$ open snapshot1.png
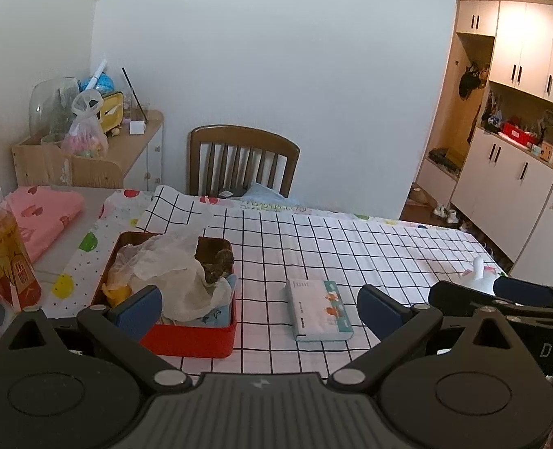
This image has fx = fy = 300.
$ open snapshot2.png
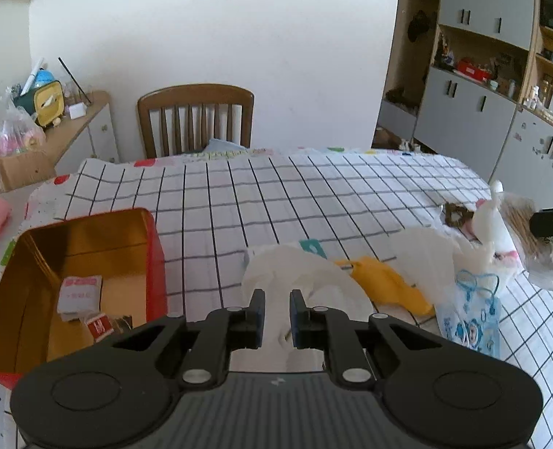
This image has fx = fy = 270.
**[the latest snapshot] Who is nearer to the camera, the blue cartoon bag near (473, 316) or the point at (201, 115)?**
The blue cartoon bag near (473, 316)

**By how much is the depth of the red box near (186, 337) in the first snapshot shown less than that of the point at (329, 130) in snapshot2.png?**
0.959 m

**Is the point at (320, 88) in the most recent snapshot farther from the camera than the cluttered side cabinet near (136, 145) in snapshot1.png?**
Yes

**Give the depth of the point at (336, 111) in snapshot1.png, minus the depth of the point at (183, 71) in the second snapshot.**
0.380 m

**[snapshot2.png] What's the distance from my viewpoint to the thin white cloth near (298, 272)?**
Around 0.250 m

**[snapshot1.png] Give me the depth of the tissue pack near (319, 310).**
Around 0.444 m

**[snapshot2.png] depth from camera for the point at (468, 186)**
Around 0.515 m

